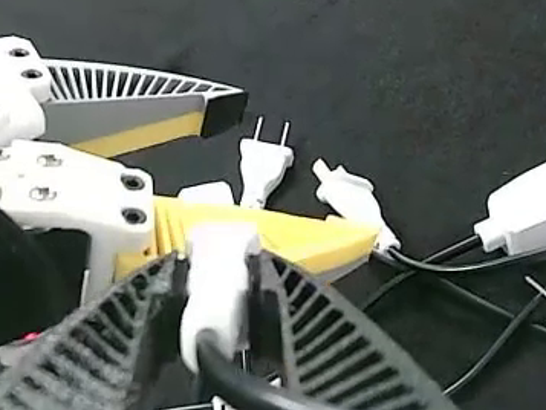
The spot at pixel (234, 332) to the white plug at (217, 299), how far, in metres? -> About 0.006 meters
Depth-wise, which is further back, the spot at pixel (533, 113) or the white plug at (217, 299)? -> The spot at pixel (533, 113)
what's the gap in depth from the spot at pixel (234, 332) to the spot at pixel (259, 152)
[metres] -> About 0.187 meters
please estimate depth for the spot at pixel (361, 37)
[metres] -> About 0.327 meters
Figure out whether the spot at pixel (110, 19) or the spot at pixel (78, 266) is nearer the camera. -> The spot at pixel (78, 266)
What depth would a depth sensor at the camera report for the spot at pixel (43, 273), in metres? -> About 0.138 meters
